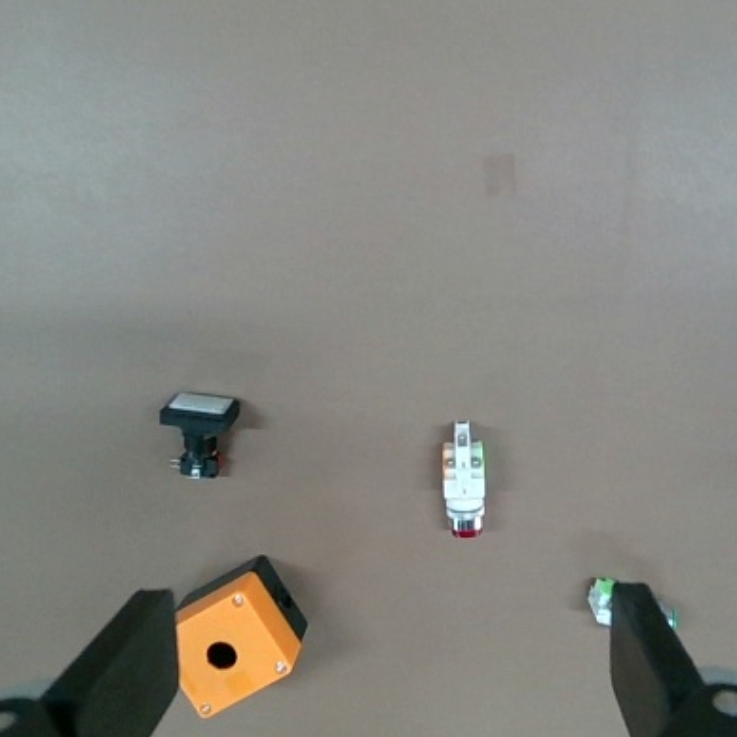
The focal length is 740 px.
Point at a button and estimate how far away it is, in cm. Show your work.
Pixel: (466, 473)
Edge pixels: (463, 422), (463, 536)
Span in the image = 536 - 422 = 114 px
Real span ≈ 8.4 cm
Depth = focal length × real span / span in the image = 740 × 8.4 / 114 = 54.5 cm
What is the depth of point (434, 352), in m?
0.554
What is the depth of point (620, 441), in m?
0.562
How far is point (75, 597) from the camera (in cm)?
58.0
